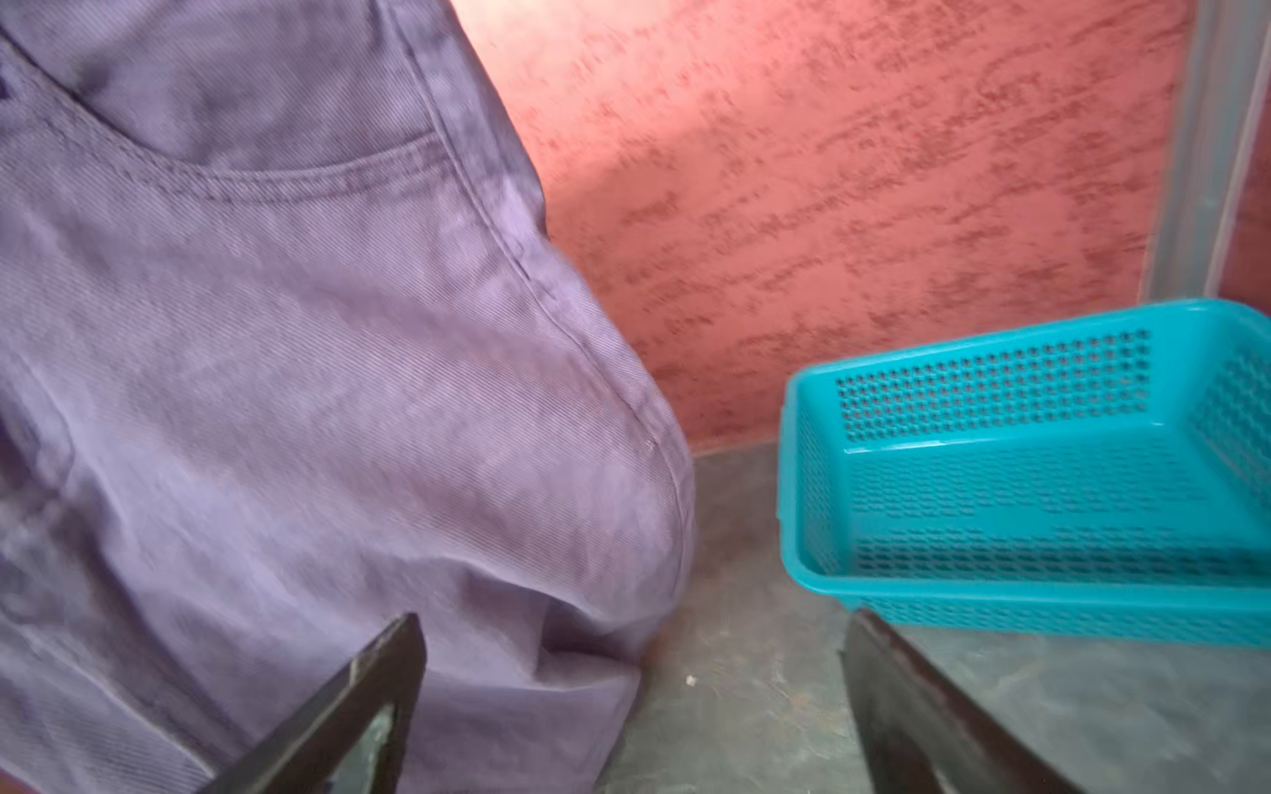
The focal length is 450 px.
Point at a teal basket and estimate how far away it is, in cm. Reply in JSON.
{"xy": [1032, 597], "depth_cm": 26.9}
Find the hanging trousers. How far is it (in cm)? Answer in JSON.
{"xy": [276, 378], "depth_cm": 16.7}
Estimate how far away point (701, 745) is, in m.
0.375
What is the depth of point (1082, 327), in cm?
40.2
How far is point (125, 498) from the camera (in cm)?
15.7
